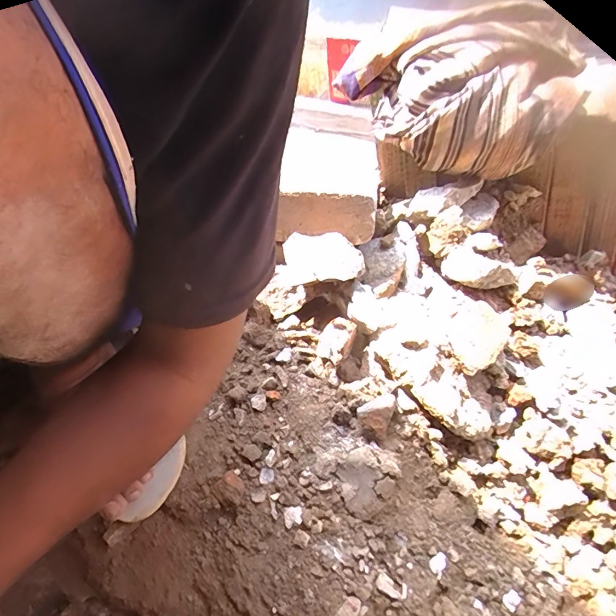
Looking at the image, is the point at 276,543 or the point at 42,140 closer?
the point at 42,140

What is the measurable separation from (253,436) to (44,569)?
0.30 m

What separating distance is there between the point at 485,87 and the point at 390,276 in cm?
28.1

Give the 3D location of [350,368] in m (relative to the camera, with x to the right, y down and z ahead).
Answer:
(0.051, 0.074, 0.495)

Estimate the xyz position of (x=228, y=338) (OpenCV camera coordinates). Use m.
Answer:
(-0.057, 0.022, 0.293)

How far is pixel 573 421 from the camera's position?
511 millimetres

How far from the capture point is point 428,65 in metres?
0.57

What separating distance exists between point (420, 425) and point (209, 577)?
287mm

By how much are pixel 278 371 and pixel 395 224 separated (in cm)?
31.7

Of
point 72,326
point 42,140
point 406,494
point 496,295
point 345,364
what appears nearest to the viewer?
point 42,140

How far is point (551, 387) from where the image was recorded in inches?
20.62

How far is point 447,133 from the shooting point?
56.0 centimetres

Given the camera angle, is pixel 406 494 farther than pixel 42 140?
Yes

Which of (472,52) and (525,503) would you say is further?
(472,52)

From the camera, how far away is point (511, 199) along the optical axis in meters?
0.63

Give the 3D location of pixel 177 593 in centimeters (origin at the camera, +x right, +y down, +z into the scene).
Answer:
(-14.6, 31.8, 45.7)

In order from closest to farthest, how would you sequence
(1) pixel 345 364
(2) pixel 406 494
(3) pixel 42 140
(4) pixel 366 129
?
1. (3) pixel 42 140
2. (2) pixel 406 494
3. (1) pixel 345 364
4. (4) pixel 366 129

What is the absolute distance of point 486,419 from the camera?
0.48 meters

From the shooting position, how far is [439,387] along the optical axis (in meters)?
0.46

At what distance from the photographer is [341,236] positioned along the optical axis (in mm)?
513

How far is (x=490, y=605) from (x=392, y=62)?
71.4 centimetres

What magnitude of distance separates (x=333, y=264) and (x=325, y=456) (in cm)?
22.0

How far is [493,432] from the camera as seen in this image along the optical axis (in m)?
0.51
